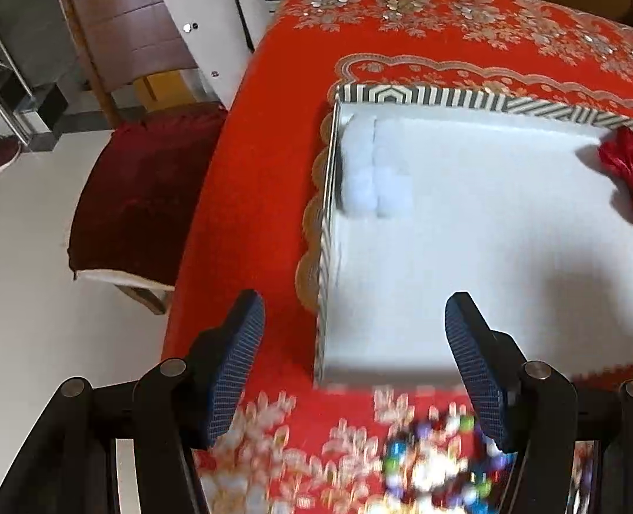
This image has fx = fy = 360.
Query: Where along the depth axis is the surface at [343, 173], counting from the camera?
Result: 0.234 meters
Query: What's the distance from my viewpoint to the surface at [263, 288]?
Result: 0.242 meters
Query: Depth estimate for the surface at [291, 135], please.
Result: 0.297 meters
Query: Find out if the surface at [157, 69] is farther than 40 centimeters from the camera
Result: yes
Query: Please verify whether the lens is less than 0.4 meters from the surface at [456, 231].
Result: yes
